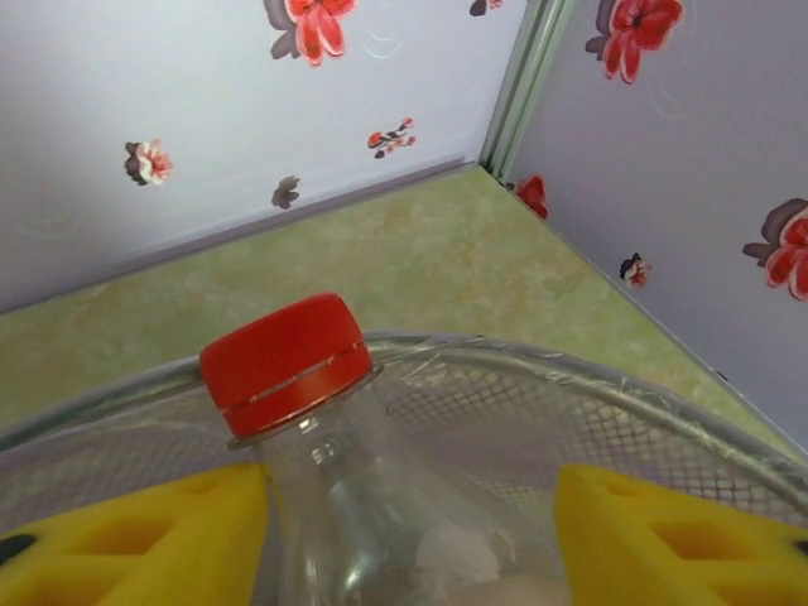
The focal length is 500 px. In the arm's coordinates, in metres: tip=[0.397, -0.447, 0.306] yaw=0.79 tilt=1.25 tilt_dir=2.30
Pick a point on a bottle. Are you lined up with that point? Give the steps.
Bottle: at (316, 381)
Going straight down, the gripper lands: below the picture
Offset right in the picture: about -0.019 m
Offset up in the picture: about 0.005 m
Picture right, in the arm's axes = (cos(yaw), sin(yaw)) = (cos(0.79), sin(0.79)) = (0.704, 0.710)
Picture up, in the arm's axes = (-sin(yaw), cos(yaw)) = (-0.710, 0.704)
Move = offset right * picture right + offset up * picture up = -0.019 * (0.704, 0.710) + 0.005 * (-0.710, 0.704) = (-0.017, -0.010) m
Target = tip + move = (0.397, -0.447) + (-0.017, -0.010) = (0.380, -0.457) m
Length of the move = sqrt((-0.017)^2 + (-0.010)^2) = 0.01972 m
Lined up (within 0.02 m)? 0.01972 < 0.02, so yes
